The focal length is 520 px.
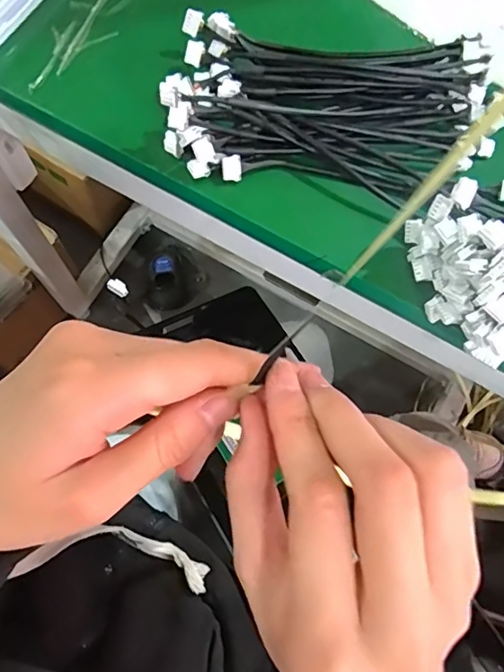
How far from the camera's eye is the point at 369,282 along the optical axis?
1.062 ft

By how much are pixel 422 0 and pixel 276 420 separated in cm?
38.5

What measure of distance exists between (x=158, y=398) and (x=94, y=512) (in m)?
0.041

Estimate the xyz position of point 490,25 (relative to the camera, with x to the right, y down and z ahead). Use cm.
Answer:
(17.8, -23.1, 38.0)

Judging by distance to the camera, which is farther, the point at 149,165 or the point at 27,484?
the point at 149,165

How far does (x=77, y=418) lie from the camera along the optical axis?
14.7 centimetres

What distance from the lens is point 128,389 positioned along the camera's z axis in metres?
0.150

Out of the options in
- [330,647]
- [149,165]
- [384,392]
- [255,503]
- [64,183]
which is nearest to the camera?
[330,647]

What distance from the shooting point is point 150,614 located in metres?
0.386

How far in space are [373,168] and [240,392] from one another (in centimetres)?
23.4

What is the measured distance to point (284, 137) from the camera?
335 millimetres

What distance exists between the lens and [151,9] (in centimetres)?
37.9

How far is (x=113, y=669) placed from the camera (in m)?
0.351

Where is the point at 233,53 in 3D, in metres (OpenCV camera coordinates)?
(-0.013, -0.195, 0.352)

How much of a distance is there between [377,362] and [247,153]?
0.834 meters

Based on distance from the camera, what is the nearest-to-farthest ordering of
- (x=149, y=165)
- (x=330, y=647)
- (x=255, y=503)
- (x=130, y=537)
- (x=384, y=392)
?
1. (x=330, y=647)
2. (x=255, y=503)
3. (x=149, y=165)
4. (x=130, y=537)
5. (x=384, y=392)

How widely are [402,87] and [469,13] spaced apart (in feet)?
0.311

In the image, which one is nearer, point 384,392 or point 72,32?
point 72,32

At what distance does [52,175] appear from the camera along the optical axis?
99.4 centimetres

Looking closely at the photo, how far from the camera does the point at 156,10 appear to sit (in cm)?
38.0

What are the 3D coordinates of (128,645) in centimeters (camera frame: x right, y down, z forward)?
(-8.6, 21.4, 36.3)

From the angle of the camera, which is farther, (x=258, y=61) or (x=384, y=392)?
(x=384, y=392)

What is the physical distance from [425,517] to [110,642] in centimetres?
31.5
